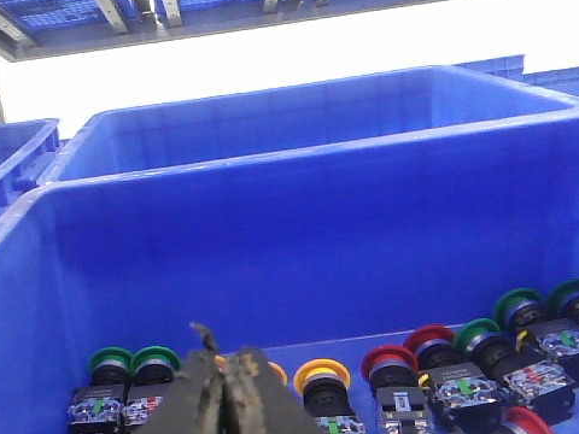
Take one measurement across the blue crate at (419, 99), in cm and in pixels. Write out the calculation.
True size ≈ 43.2 cm
Edge pixels: (66, 145), (538, 89)
Size in pixels = √((538 - 66)² + (145 - 89)²) = 475 px
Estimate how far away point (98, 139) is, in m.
0.647
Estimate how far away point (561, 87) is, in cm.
178.1
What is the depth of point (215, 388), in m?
0.106
